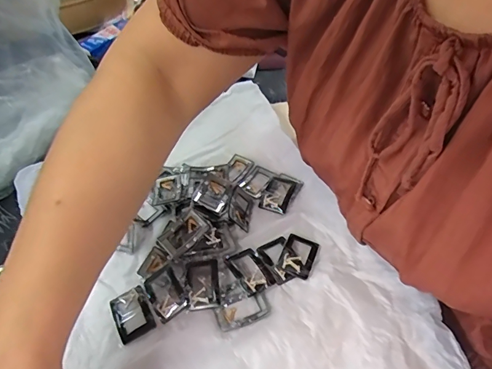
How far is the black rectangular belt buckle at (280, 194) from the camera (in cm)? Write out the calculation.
Edges: (290, 176), (270, 211)
Real size ≈ 4.1 cm
Apparent size = sqrt((290 - 270)^2 + (211 - 176)^2) = 40 px
Focal length ≈ 390 px
Depth = focal length * real size / apparent size = 390 * 4.1 / 40 = 40.0 cm
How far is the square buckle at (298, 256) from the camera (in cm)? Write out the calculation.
Edges: (305, 238), (290, 275)
Real size ≈ 3.5 cm
Apparent size = sqrt((305 - 290)^2 + (275 - 238)^2) = 40 px
Depth = focal length * real size / apparent size = 390 * 3.5 / 40 = 34.1 cm
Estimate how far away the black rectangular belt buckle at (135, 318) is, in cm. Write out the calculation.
Edges: (124, 292), (140, 336)
Real size ≈ 3.8 cm
Apparent size = sqrt((140 - 124)^2 + (336 - 292)^2) = 47 px
Depth = focal length * real size / apparent size = 390 * 3.8 / 47 = 31.5 cm
